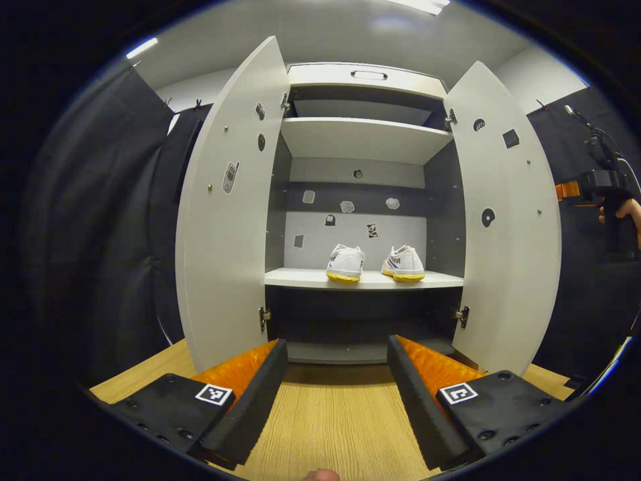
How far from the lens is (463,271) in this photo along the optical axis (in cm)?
43.6

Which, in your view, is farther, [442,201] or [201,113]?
[201,113]

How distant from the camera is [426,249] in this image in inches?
27.39

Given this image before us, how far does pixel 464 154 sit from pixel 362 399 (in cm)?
71.6

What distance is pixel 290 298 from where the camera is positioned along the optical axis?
699mm

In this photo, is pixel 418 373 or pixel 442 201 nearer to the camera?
pixel 418 373

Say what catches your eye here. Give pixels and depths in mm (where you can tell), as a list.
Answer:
- wooden floor (338, 427)
- cabinet shelf (305, 278): 471 mm

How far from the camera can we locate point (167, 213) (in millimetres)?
852

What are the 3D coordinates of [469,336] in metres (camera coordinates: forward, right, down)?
(0.342, 0.325, 0.241)

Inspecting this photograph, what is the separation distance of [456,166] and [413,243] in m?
0.353

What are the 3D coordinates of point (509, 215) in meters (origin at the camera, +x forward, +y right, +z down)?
(0.262, 0.328, -0.053)

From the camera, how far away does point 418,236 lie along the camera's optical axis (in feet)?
2.339

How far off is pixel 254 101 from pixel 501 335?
66.1 centimetres

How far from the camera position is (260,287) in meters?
0.429

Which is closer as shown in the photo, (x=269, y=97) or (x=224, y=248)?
(x=224, y=248)

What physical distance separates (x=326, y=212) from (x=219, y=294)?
0.542 metres

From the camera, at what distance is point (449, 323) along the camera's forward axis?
1.484 ft

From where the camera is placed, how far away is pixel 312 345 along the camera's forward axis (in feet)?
1.581
